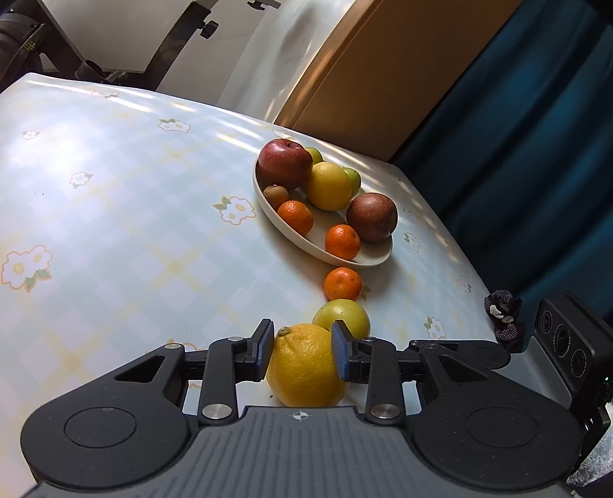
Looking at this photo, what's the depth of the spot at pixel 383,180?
0.578 meters
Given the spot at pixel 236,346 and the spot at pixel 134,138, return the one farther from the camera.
The spot at pixel 134,138
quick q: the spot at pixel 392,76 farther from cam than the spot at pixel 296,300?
Yes
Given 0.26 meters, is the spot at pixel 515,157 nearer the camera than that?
No
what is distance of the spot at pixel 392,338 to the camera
0.284 meters
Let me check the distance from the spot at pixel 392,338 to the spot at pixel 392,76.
0.520 meters
